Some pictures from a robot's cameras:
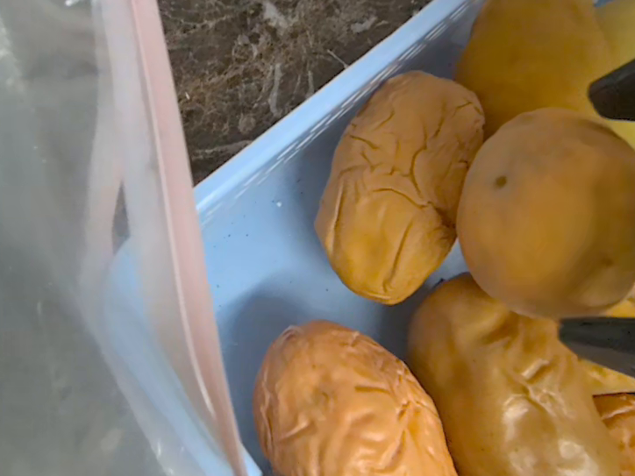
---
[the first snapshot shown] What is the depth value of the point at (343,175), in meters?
About 0.221 m.

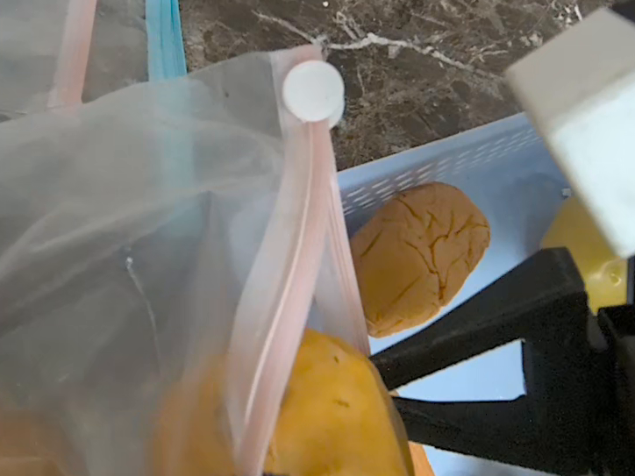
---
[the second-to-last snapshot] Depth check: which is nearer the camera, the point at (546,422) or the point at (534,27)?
The point at (546,422).

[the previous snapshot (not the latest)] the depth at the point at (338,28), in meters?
About 0.279 m.

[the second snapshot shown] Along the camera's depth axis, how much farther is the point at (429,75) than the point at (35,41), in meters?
About 0.170 m.

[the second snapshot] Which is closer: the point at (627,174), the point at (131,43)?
The point at (627,174).

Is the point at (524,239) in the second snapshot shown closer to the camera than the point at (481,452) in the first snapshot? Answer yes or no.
No.

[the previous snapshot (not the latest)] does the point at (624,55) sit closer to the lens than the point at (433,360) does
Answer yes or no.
No.

